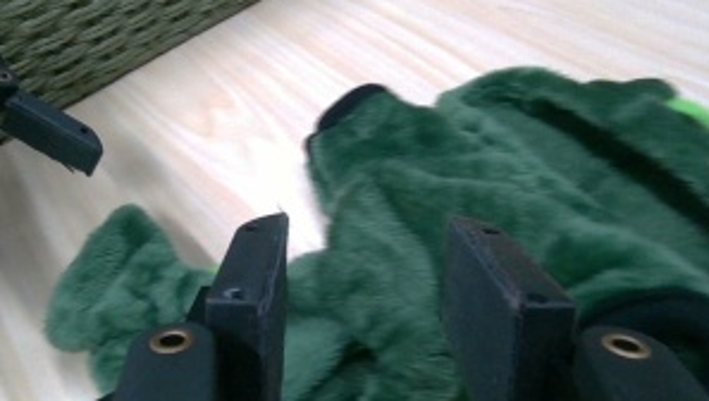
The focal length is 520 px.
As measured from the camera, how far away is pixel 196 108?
0.290m

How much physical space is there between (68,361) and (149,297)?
0.177 ft

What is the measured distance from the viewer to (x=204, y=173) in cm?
26.0

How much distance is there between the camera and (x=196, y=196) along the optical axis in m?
0.250

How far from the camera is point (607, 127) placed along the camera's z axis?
0.202 meters

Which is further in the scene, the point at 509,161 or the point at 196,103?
the point at 196,103

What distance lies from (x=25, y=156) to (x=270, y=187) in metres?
0.151

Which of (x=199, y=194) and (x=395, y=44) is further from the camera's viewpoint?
(x=395, y=44)

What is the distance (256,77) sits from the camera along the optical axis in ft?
0.989

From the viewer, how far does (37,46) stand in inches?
10.63

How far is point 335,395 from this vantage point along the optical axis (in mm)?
168

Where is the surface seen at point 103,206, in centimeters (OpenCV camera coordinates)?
(-12.7, 0.3, 25.2)

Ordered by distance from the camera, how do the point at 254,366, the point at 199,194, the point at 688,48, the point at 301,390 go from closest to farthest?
the point at 254,366 → the point at 301,390 → the point at 199,194 → the point at 688,48

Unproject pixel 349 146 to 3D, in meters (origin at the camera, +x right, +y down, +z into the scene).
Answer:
(-0.002, -0.022, 0.219)

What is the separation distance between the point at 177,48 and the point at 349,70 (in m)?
0.116

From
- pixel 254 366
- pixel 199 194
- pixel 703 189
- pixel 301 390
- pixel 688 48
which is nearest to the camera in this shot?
pixel 254 366

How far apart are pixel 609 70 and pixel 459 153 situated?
12.6cm

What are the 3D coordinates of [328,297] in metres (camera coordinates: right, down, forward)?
(-0.009, 0.033, 0.174)

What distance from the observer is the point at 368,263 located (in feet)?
0.562

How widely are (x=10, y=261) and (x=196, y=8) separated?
7.28 inches

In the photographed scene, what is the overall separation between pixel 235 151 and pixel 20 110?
99 millimetres

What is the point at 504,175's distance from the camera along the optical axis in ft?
0.656
